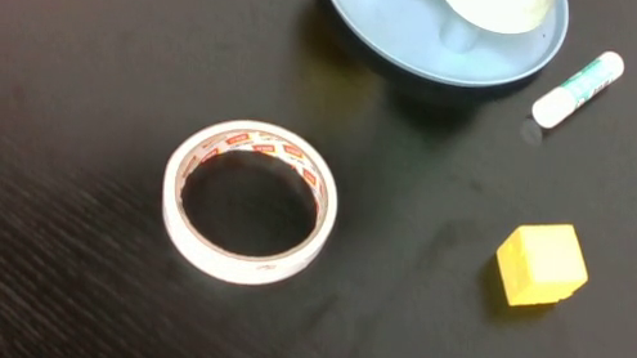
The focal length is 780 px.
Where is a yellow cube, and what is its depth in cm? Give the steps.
Location: (542, 264)
Edge pixels: (501, 274), (582, 253)
Apparent size = sqrt((582 - 501)^2 + (274 - 253)^2) = 84 px
Real size ≈ 5.0 cm
Depth = focal length * real size / apparent size = 780 * 5.0 / 84 = 46.4 cm
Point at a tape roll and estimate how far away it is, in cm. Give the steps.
Location: (270, 139)
Edge pixels: (162, 202), (337, 202)
Apparent size = 337 - 162 = 175 px
Real size ≈ 9.5 cm
Depth = focal length * real size / apparent size = 780 * 9.5 / 175 = 42.3 cm
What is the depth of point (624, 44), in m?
0.63
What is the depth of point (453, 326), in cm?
45.9
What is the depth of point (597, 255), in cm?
52.1
